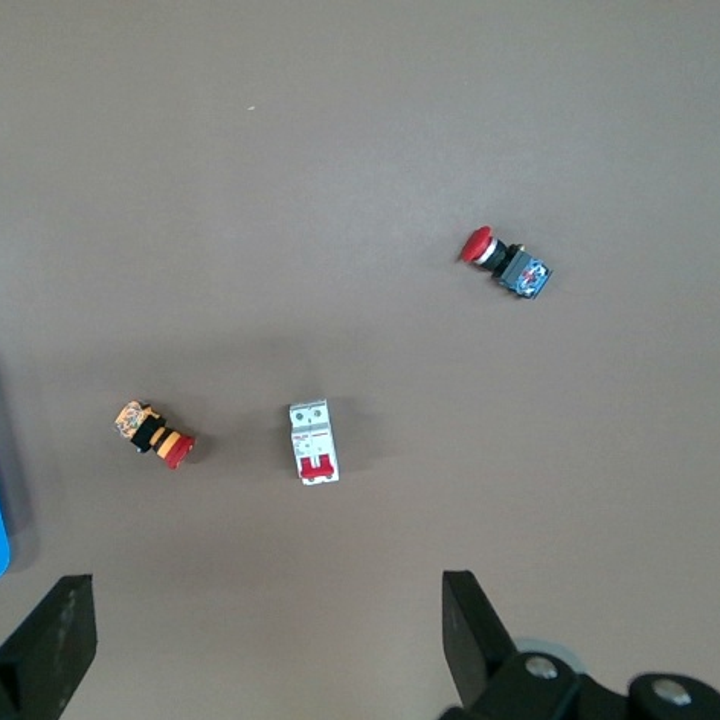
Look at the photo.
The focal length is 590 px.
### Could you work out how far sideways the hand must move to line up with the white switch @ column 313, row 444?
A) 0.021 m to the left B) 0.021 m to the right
B) 0.021 m to the right

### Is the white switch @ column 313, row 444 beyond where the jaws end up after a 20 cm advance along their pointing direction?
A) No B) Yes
B) Yes

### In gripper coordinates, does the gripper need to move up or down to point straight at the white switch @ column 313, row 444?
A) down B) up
A) down

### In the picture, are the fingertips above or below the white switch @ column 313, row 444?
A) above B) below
B) below

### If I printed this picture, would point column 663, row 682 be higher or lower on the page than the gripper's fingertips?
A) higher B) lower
B) lower

